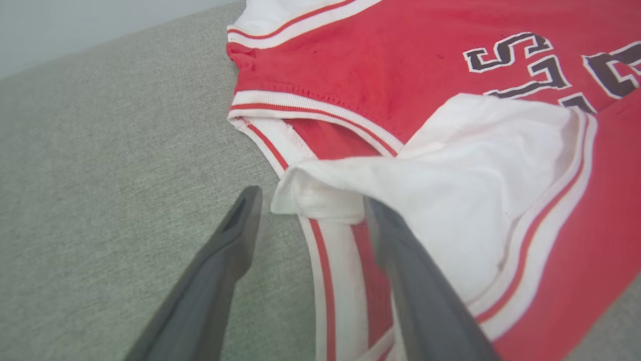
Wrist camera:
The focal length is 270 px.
distance camera to the spot at pixel [451, 355]: 5.3 centimetres
the spot at pixel [147, 275] depth value: 12.8 centimetres
the spot at pixel [174, 235] depth (from camera): 13.7 centimetres
the spot at pixel [121, 232] camera distance: 13.9 centimetres
the spot at pixel [217, 81] camera depth: 19.1 centimetres
